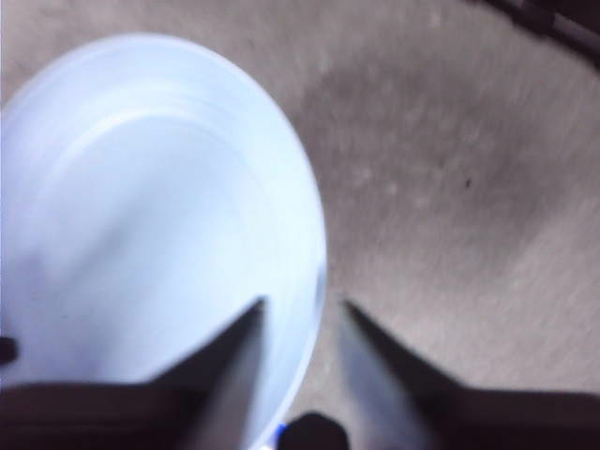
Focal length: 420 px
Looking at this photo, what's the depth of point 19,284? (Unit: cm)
Roughly 21.8 centimetres.
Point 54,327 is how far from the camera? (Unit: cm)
Its depth is about 21.9 centimetres.
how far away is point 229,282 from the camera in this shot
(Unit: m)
0.210 metres from the camera.
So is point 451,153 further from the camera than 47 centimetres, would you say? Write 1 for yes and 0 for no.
0
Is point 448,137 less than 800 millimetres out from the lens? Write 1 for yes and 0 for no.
1
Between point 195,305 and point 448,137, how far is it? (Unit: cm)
Somewhere around 21.8 centimetres.
